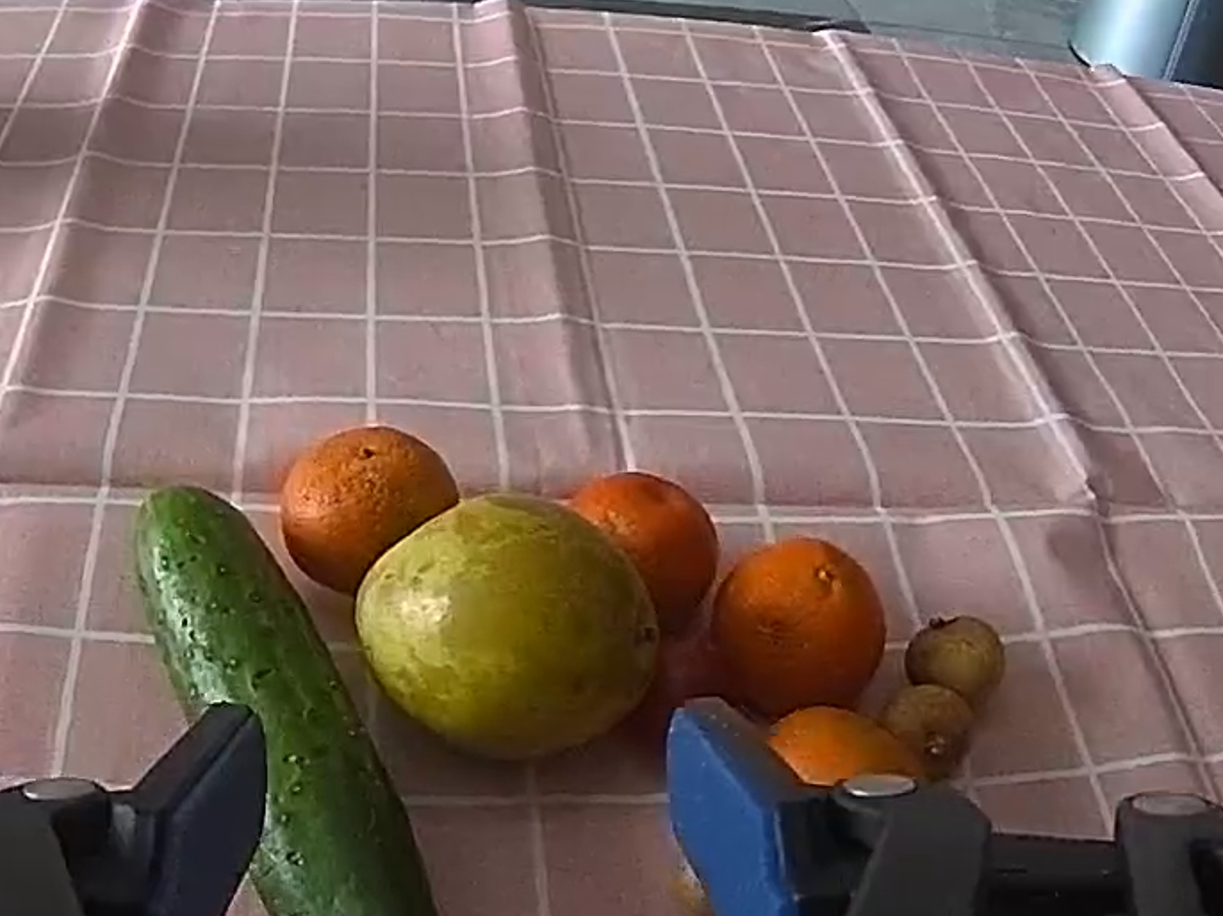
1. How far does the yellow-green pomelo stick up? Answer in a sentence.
It's 6.0 centimeters tall.
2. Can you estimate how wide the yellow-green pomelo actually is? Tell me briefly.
6.2 centimeters or so.
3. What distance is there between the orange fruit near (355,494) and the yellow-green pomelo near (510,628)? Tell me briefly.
Approximately 6.8 centimeters.
